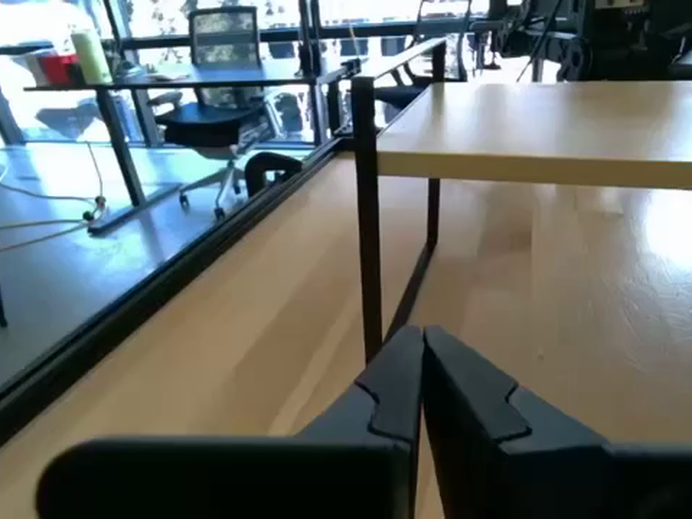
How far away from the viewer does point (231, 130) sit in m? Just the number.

2.535

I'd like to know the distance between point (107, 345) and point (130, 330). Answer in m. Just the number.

0.022

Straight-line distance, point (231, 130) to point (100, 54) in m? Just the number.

0.662

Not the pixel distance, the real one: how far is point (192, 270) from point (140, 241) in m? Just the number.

2.324

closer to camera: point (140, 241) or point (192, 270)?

point (192, 270)

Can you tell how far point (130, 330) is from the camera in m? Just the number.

0.362

